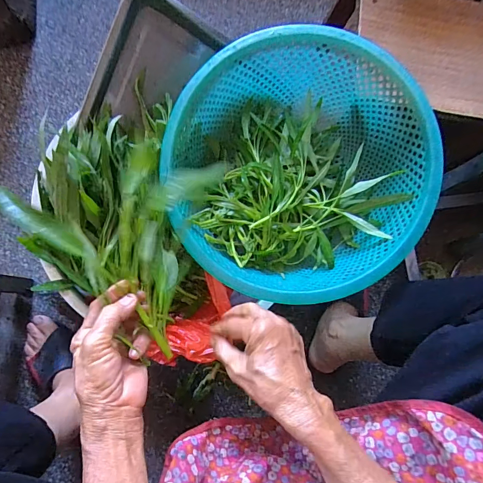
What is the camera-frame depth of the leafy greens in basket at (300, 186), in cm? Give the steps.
Edges: (204, 197), (410, 197)
Real size parallel to the image plane ≈ 30.4 cm
Size in the image = 410 - 204 = 206 px
Focal length ≈ 360 px
Distance = focal length × real size / size in the image = 360 × 30.4 / 206 = 53.1 cm
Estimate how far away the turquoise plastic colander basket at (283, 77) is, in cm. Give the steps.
Edges: (159, 163), (444, 163)
Real size parallel to the image plane ≈ 39.0 cm
Size in the image = 444 - 159 = 285 px
Distance = focal length × real size / size in the image = 360 × 39.0 / 285 = 49.3 cm
